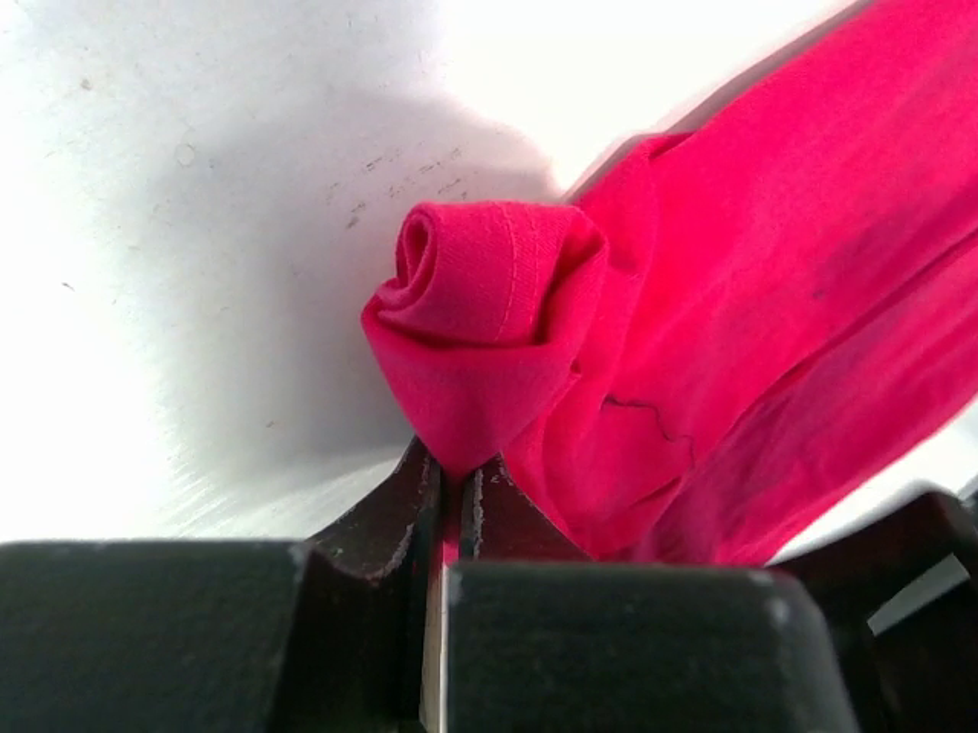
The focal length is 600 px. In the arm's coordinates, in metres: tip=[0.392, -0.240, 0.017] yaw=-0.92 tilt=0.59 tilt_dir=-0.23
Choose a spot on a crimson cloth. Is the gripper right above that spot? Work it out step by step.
Crimson cloth: pixel (691, 351)
Spot straight below the gripper: (457, 434)
Offset right in the picture ≈ 0.073 m
Offset up in the picture ≈ 0.008 m
Picture right, in the arm's axes = (cos(yaw), sin(yaw)) = (cos(-0.92), sin(-0.92)) = (0.606, -0.796)
Picture up, in the arm's axes = (-sin(yaw), cos(yaw)) = (0.796, 0.606)
Move = offset right × picture right + offset up × picture up = 0.073 × (0.606, -0.796) + 0.008 × (0.796, 0.606) = (0.051, -0.053) m
Target = tip + move = (0.392, -0.240) + (0.051, -0.053) = (0.443, -0.293) m
Distance to move = √(0.051² + (-0.053)²) = 0.074 m
Lined up (within 0.02 m)? 0.074 ≥ 0.02, so no
